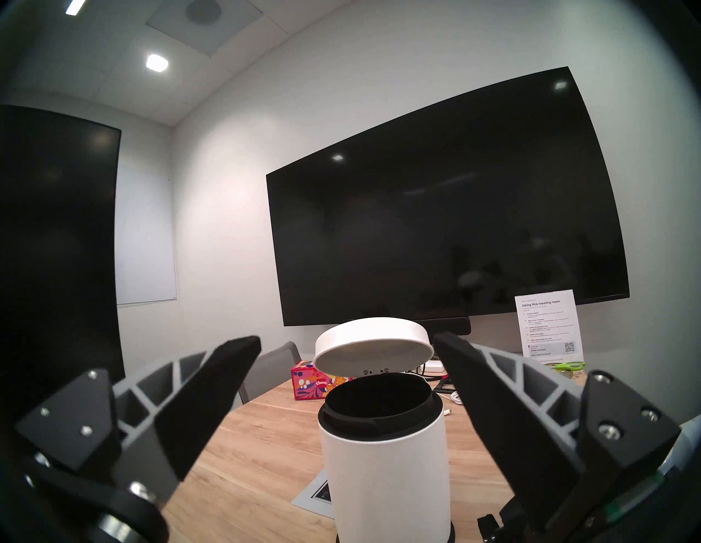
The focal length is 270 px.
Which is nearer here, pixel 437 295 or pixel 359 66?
pixel 437 295

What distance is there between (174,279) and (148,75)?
184.8 centimetres

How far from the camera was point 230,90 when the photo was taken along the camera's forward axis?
2070 millimetres

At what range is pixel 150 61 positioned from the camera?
1.66 meters

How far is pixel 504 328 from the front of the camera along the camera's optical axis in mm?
1128

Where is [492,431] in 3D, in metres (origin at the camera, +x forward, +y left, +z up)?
(0.072, -0.043, -0.048)

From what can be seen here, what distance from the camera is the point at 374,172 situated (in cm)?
128.2

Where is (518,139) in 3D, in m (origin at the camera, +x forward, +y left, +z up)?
(0.975, -0.683, 0.523)

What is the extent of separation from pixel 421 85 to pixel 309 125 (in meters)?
0.72

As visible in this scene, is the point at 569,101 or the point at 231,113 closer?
the point at 569,101

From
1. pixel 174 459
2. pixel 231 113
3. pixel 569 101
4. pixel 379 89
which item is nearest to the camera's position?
pixel 174 459

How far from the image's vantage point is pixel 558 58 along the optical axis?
94.2 centimetres

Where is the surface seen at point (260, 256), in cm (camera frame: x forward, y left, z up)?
(186.8, 62.5, 9.4)

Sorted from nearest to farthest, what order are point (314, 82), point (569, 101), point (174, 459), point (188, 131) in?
1. point (174, 459)
2. point (569, 101)
3. point (314, 82)
4. point (188, 131)

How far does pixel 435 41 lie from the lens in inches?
48.56

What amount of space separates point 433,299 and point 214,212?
1880 millimetres

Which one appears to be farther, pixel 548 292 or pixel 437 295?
pixel 437 295

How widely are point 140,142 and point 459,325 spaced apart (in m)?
3.16

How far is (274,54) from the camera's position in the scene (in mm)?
1814

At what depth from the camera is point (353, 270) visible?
134.5 centimetres

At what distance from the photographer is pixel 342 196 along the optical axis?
1.37m

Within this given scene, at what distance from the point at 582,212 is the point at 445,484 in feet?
3.51

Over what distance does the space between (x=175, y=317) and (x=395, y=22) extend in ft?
9.63
